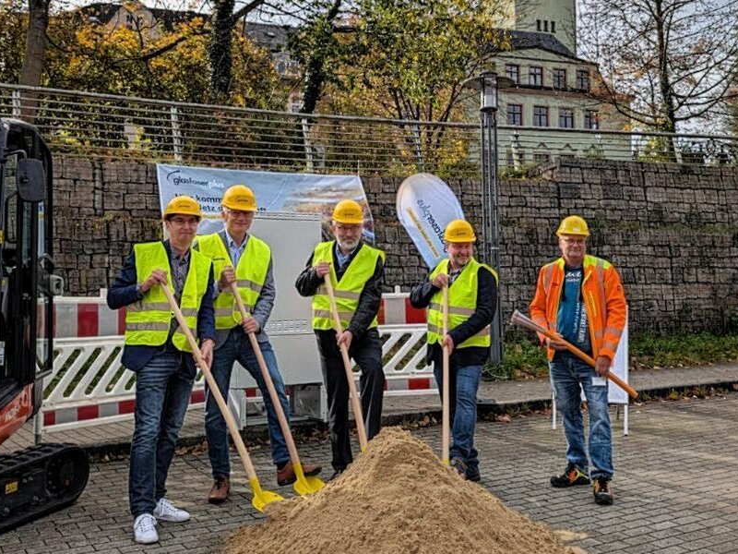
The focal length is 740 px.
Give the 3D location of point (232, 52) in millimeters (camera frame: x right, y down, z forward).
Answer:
(-3704, -6074, 20132)

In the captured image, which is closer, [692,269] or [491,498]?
[491,498]

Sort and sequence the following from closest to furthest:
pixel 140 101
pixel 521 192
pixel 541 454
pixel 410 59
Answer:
1. pixel 541 454
2. pixel 140 101
3. pixel 521 192
4. pixel 410 59

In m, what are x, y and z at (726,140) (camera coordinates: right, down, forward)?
(9.07, -3.45, 18.87)

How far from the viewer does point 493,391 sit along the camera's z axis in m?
10.6

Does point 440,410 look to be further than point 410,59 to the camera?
No

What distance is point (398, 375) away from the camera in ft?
31.4

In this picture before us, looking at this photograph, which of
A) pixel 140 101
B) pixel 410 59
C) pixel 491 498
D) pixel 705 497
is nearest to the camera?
pixel 491 498

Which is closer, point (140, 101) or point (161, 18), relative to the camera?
point (140, 101)

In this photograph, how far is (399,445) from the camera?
4390mm

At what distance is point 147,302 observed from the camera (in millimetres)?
5026

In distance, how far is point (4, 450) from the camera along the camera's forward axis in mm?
7155

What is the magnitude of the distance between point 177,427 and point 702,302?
14.1m

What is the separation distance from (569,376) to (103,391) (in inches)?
184

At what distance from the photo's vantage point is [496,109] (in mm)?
10786

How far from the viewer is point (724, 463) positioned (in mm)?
6943

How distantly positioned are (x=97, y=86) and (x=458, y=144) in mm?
10859

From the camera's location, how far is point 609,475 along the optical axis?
5723 millimetres

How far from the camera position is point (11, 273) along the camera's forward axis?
5.20 metres

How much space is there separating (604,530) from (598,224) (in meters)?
11.8

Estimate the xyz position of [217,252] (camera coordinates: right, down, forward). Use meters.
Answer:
(-1.19, -0.19, 5.83)

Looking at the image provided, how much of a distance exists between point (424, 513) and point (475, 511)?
0.37 m

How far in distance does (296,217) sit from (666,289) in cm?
1104
